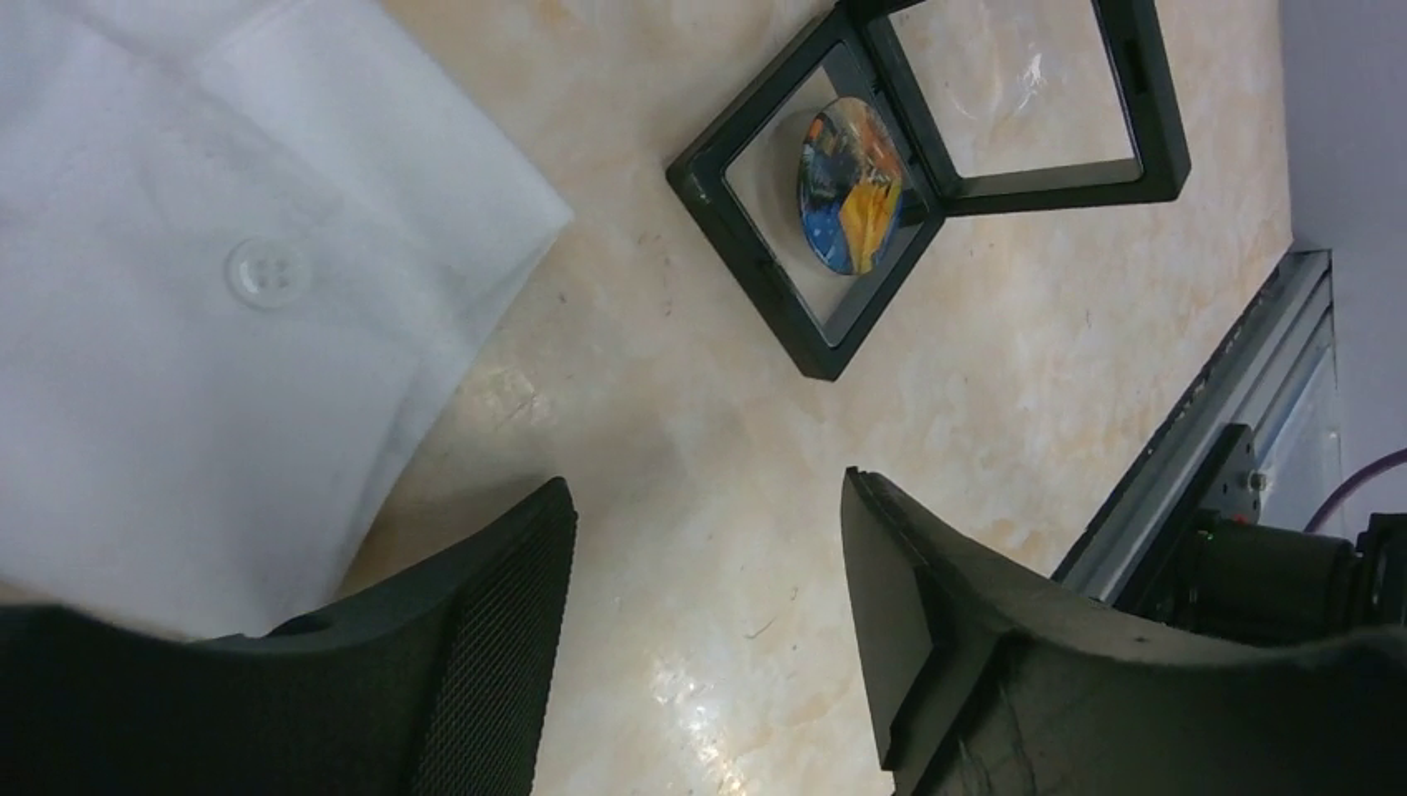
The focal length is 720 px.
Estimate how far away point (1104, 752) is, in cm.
5.5
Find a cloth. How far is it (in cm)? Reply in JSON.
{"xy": [226, 123], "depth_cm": 10.5}
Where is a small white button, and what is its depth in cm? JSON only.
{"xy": [266, 266], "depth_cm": 11.1}
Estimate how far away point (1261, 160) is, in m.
0.422
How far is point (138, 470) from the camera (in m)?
0.101
